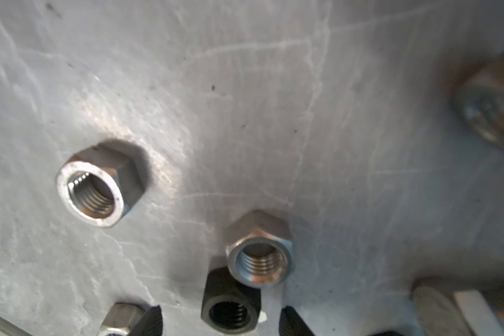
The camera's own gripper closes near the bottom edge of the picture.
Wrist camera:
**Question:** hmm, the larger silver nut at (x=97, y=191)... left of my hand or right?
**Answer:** Left

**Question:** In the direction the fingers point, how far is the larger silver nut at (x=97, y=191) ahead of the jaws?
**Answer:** 1 cm

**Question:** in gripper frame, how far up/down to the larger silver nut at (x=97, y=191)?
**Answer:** 5 cm up

